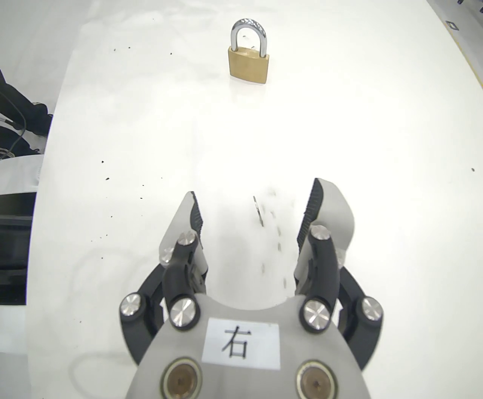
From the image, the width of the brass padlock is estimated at 0.041 m.
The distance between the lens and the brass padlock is 0.194 m.
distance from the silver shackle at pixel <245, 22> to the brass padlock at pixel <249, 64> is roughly 0.038 m
